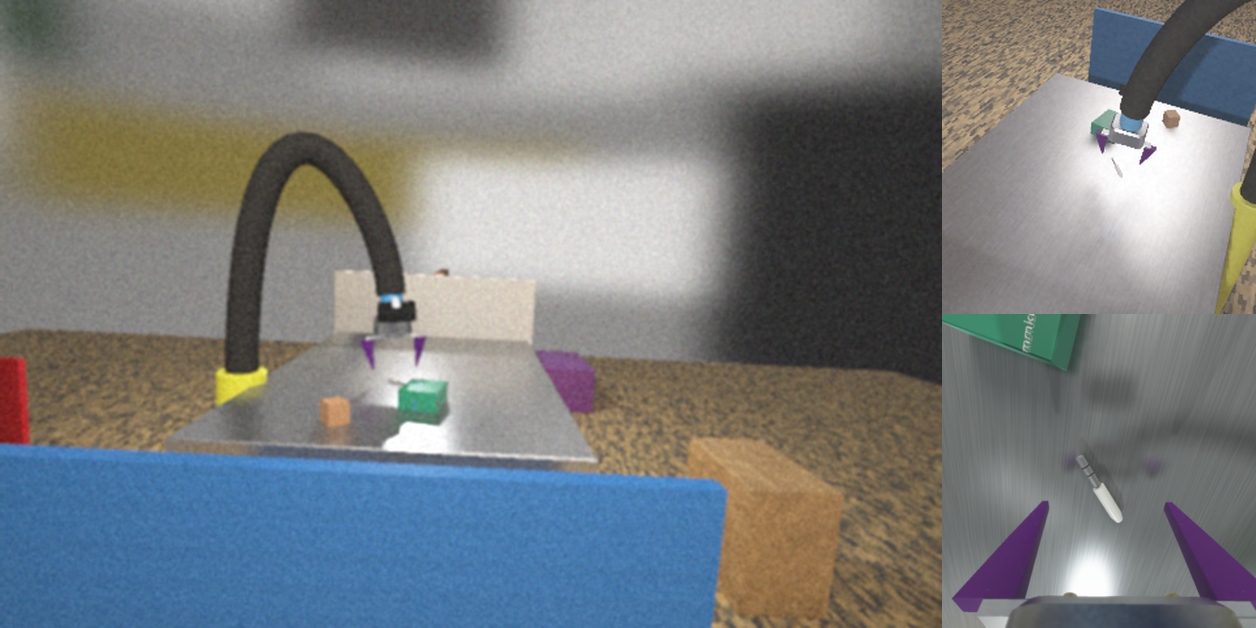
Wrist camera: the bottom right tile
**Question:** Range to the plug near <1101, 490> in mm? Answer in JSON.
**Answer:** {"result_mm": 148}

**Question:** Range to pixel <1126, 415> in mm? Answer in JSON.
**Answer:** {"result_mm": 134}

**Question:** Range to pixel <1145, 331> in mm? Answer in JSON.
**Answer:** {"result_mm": 115}

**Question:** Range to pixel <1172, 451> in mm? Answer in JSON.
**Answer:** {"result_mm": 142}

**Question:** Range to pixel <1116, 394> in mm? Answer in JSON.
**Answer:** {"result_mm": 129}

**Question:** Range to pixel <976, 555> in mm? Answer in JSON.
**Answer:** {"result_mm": 197}

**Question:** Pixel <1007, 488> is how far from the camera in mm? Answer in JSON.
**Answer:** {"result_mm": 163}

